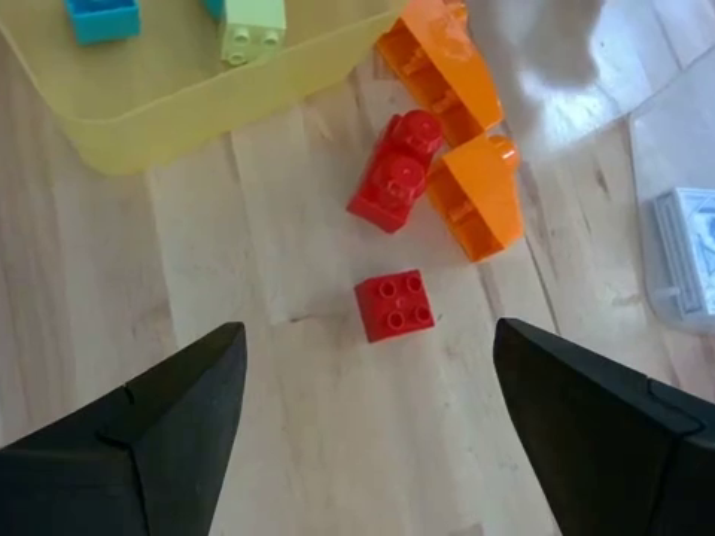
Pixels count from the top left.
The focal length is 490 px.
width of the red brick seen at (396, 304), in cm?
3.5
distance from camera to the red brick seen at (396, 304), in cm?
24.9
